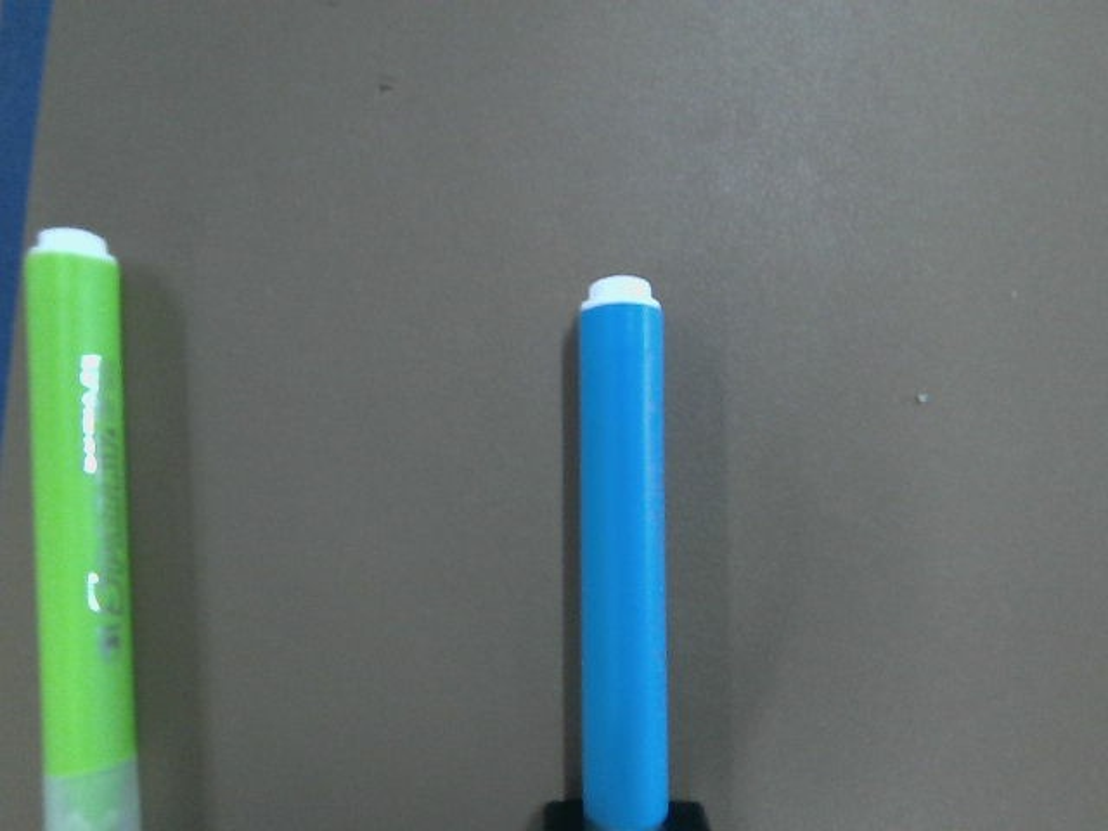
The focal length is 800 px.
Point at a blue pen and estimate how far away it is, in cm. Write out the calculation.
Pixel: (620, 315)
Endpoints: (582, 553), (663, 552)
Size in pixels = √((663 - 582)² + (553 - 552)²) = 81 px
True size ≈ 1.4 cm
Distance from the camera = focal length · true size / size in pixels = 800 · 1.4 / 81 = 13.8 cm
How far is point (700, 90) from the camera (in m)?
0.165
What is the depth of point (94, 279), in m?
0.146
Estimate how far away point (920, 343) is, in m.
0.162
